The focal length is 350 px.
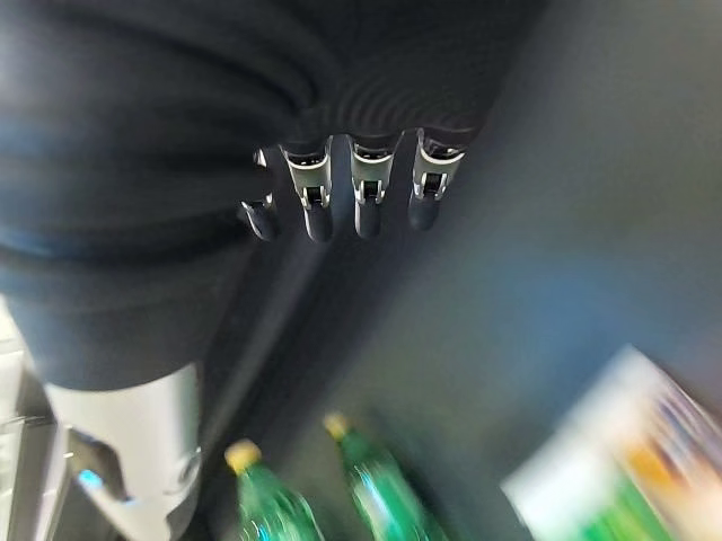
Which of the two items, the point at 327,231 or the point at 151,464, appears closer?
the point at 151,464

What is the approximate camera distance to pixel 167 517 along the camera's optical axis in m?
0.084

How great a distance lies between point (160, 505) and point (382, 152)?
121mm

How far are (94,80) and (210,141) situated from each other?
0.050ft

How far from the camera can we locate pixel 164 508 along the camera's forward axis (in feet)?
0.268

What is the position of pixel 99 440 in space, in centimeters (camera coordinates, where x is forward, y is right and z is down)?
(6.4, -4.4, 2.8)

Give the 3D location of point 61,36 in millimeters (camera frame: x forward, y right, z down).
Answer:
(34, -27, -25)

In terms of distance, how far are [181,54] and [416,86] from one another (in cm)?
4.0

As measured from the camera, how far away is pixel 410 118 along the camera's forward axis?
0.069 metres

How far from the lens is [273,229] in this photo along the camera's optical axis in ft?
0.515

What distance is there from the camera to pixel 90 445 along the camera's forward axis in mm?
63

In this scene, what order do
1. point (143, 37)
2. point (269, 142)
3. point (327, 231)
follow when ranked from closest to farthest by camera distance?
point (143, 37)
point (269, 142)
point (327, 231)

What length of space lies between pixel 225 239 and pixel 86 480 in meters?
0.052

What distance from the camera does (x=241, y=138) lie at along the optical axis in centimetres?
5.5

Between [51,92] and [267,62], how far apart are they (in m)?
0.025

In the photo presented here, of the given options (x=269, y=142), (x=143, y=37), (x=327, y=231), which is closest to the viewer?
(x=143, y=37)

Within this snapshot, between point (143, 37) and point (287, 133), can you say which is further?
point (287, 133)

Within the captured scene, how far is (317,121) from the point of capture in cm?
6.6

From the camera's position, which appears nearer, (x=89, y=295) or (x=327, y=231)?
(x=89, y=295)

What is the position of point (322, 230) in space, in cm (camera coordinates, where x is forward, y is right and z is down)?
(17.8, -1.0, -2.9)

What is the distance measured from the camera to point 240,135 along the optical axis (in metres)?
0.054

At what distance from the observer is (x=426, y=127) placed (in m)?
0.075
